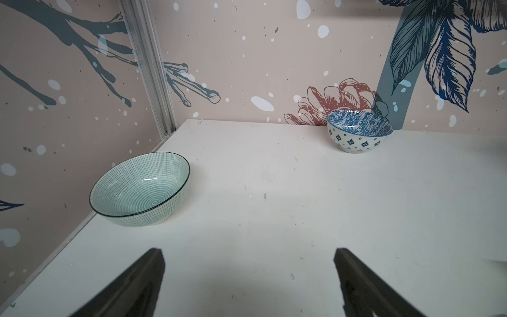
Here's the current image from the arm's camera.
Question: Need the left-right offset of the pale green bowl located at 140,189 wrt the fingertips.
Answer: Left by 0.159 meters.

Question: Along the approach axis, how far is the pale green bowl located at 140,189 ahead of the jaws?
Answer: 0.146 meters.

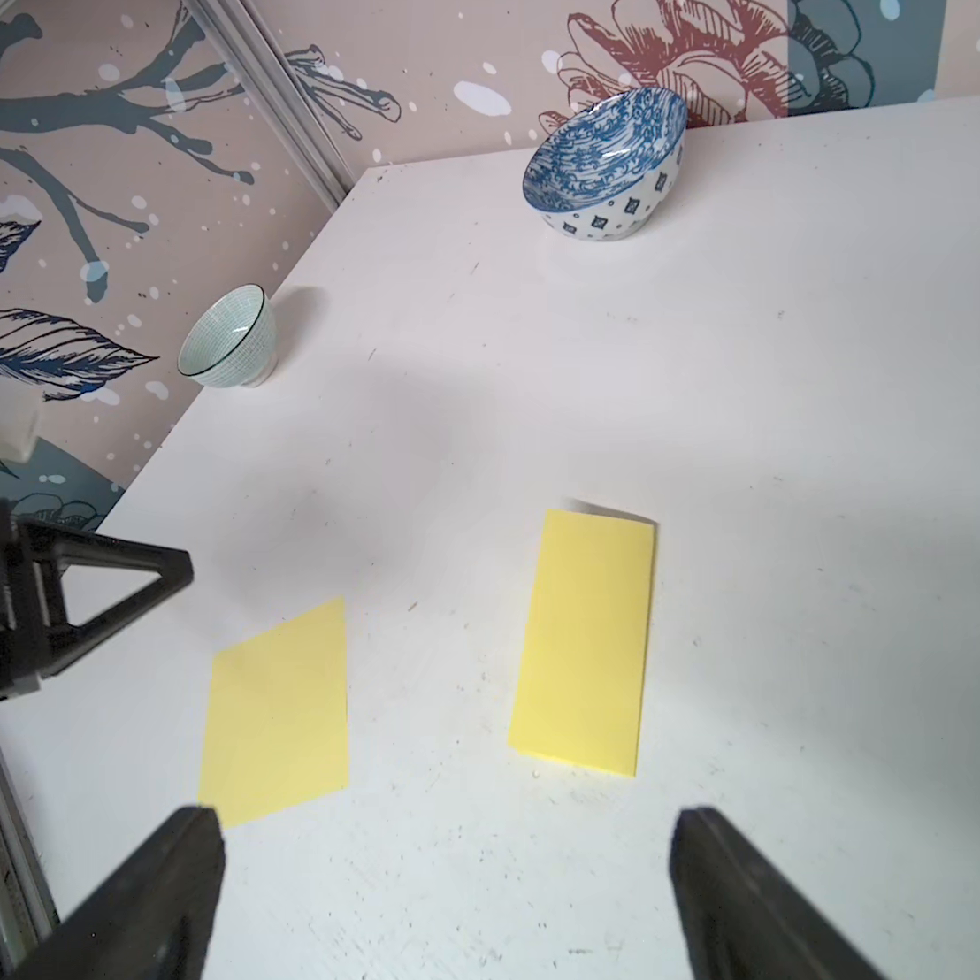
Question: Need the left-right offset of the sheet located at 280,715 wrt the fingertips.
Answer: Left by 0.108 meters.

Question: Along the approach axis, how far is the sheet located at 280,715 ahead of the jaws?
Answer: 0.225 meters.

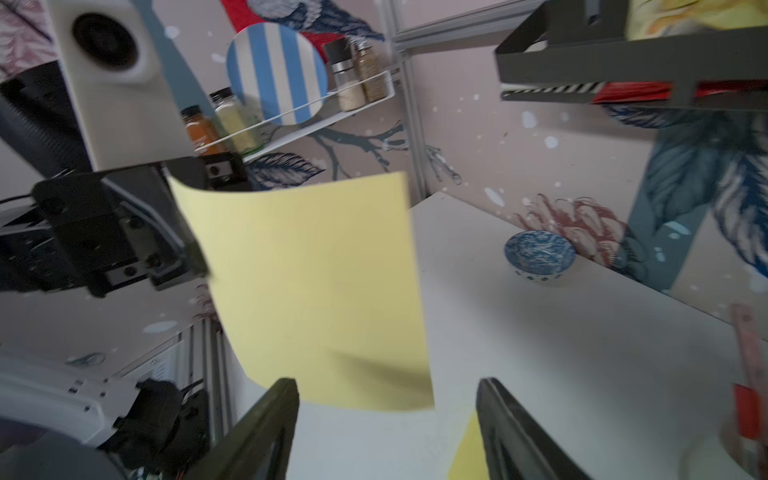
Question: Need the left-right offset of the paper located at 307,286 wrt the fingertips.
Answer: Left by 0.027 meters.

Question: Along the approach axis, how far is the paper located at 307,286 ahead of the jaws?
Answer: 0.013 meters.

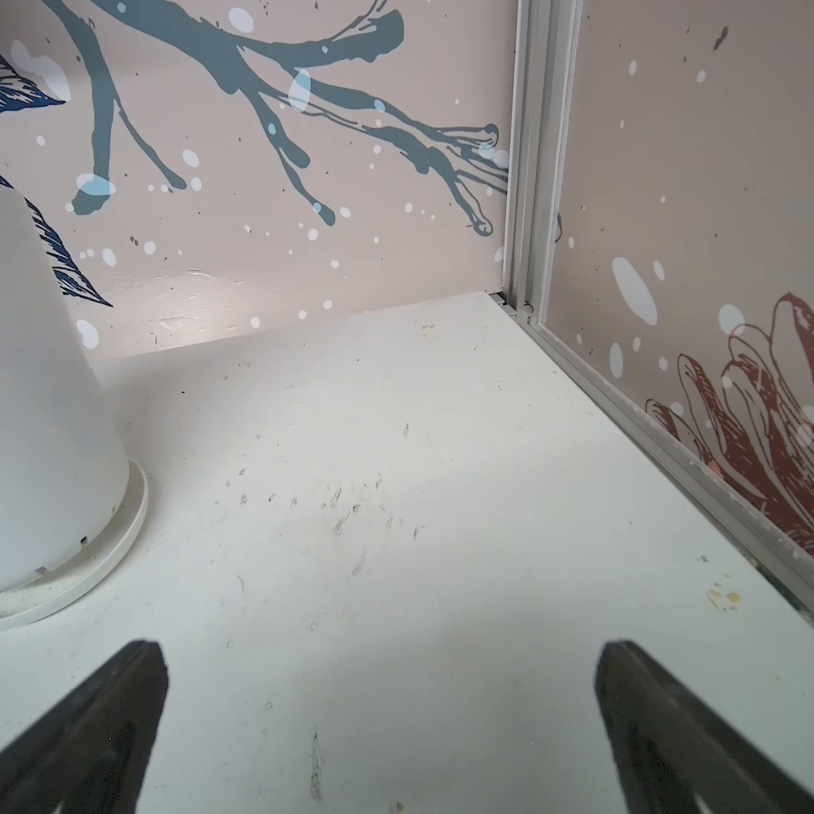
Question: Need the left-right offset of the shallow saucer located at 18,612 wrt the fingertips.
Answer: Left by 0.178 meters.

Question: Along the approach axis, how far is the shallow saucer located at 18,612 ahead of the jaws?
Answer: 0.093 meters.

